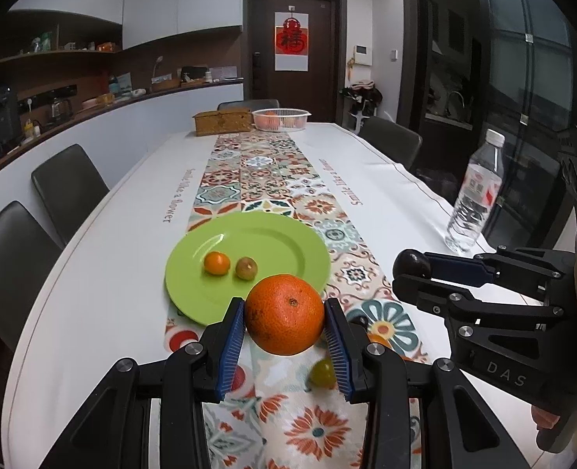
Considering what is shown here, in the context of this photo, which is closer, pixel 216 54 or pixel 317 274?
pixel 317 274

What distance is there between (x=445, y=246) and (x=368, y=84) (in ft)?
6.824

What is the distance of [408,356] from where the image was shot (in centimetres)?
21.2

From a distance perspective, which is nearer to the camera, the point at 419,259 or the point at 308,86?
the point at 419,259

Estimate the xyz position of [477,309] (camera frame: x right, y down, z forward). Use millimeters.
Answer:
(90, 34, 84)

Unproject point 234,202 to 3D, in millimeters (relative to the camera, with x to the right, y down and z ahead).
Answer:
(-105, -64, 463)

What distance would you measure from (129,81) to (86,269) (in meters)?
2.201

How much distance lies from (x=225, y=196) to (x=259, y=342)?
421 millimetres

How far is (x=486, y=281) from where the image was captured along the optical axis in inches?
4.47

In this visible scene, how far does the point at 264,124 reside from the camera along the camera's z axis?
3.110 ft

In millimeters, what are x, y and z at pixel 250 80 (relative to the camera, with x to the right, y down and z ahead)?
(-343, -1447, 1898)

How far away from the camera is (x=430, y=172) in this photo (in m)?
1.917

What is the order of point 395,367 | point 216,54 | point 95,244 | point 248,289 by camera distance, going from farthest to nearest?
point 216,54 > point 95,244 > point 248,289 > point 395,367

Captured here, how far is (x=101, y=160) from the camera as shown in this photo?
1.019 metres

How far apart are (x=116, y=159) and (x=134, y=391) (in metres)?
1.636

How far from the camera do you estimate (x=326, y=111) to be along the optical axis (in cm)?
226.7

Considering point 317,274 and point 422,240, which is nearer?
point 317,274

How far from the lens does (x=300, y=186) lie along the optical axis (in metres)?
0.524

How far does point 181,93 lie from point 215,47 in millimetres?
547

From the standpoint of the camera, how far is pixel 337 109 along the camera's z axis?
2.144 m

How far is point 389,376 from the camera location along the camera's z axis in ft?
0.191

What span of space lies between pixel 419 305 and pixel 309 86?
8.206ft

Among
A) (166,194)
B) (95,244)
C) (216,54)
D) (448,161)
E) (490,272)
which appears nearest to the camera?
(490,272)
